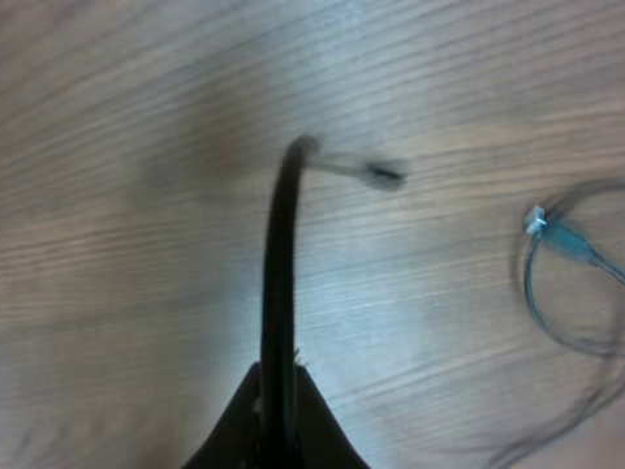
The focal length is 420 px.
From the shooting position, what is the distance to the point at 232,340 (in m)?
0.304

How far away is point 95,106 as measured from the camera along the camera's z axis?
243 millimetres

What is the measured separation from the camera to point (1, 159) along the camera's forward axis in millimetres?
248

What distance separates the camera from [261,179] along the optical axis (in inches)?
10.51

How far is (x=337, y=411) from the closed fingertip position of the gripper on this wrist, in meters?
0.262

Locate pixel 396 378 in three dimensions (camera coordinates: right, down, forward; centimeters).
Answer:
(6.3, 11.0, 32.7)

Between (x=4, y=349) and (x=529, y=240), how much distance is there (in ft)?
1.249

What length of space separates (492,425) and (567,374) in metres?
0.070

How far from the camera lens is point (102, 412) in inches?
12.43

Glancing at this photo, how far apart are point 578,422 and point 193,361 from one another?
31.5cm

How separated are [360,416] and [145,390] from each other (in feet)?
0.552

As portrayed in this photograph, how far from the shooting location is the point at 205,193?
267 millimetres

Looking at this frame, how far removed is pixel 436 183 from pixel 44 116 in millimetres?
246

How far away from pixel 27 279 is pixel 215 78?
18.7 centimetres

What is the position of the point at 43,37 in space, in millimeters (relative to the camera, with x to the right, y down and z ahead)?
(-153, -112, 229)

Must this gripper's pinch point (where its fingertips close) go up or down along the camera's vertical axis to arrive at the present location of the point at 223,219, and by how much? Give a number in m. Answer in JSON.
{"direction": "up", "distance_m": 0.044}

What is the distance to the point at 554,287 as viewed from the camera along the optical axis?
1.024 ft

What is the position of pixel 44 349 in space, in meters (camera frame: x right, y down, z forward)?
(-0.196, 0.084, 0.294)

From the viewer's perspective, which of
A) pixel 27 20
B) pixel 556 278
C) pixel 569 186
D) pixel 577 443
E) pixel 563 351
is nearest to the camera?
pixel 27 20

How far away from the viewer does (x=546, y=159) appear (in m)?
0.280

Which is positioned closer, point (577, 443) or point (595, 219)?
point (595, 219)

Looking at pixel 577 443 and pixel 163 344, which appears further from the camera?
pixel 577 443

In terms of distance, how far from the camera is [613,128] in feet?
0.909

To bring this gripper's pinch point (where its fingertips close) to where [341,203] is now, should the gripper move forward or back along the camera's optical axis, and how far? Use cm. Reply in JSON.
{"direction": "forward", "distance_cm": 18.3}

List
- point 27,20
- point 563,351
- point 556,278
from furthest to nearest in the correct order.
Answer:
point 563,351 → point 556,278 → point 27,20

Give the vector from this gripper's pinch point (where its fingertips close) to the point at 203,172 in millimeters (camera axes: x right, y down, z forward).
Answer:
(-61, -73, 167)

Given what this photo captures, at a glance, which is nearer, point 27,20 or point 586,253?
point 27,20
